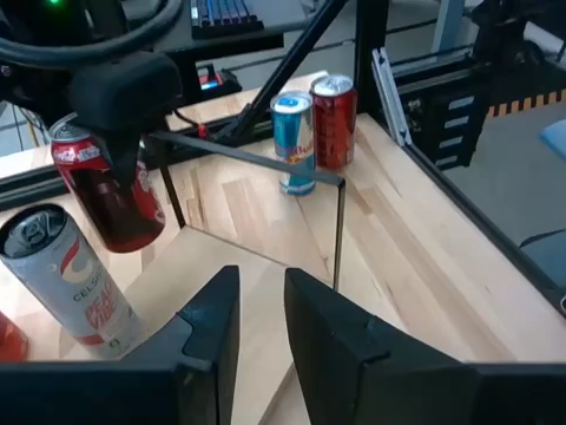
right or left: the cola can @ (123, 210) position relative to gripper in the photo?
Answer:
left
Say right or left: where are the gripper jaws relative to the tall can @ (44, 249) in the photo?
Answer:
right
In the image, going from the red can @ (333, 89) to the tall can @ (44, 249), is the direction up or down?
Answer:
down
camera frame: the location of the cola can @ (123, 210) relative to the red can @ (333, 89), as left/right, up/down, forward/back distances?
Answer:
225 mm left, 159 mm down and 162 mm back
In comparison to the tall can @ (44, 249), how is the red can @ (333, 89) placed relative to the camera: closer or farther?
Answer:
farther
